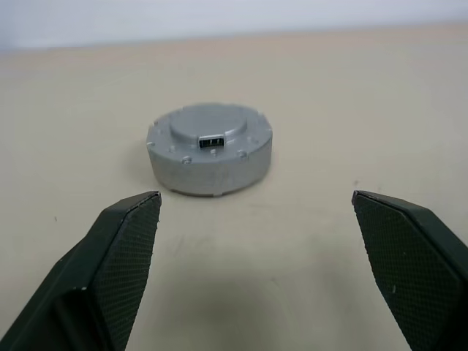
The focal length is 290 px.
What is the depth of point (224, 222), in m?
0.169
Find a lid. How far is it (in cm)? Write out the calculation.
Position in the image: (208, 126)
Opposite edges: (147, 149), (271, 149)
Apparent span = 271 - 147 = 124 px
Actual span ≈ 7.9 cm
Distance = focal length × actual span / apparent span = 290 × 7.9 / 124 = 18.5 cm
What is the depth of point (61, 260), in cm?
6.2
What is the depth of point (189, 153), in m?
0.174
